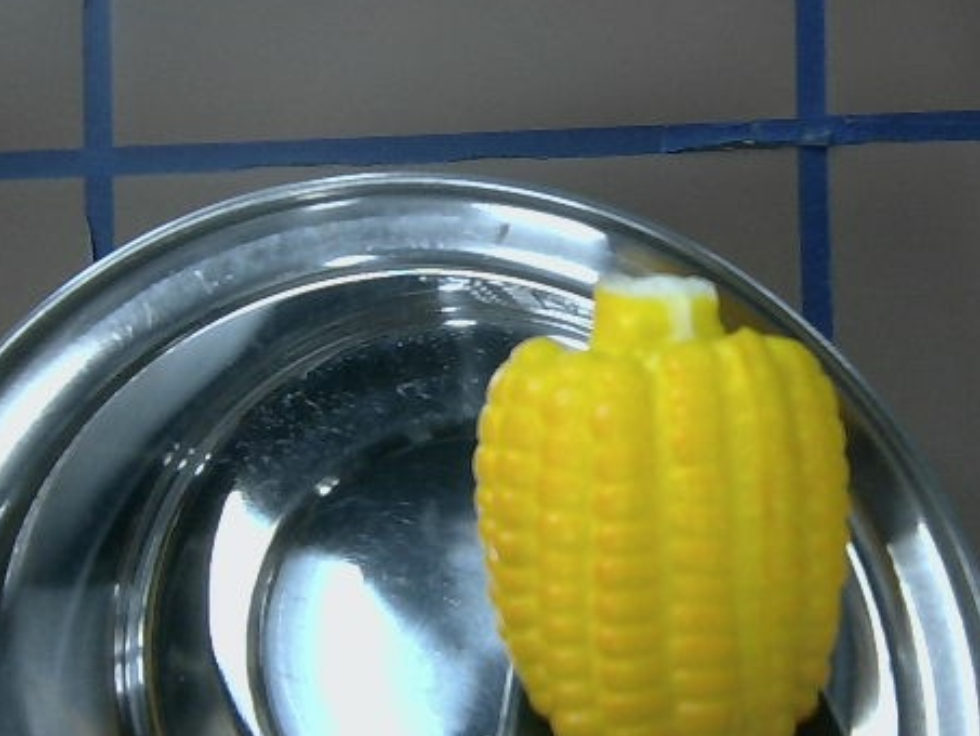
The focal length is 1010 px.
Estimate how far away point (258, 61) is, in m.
0.34
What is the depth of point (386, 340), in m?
0.27
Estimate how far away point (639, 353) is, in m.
0.12
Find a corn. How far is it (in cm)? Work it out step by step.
Pixel: (660, 468)
Opposite edges: (490, 575), (842, 575)
Span in the image = 842 - 490 = 352 px
Actual span ≈ 4.5 cm
Distance from the camera = focal length · actual span / span in the image = 1010 · 4.5 / 352 = 12.9 cm
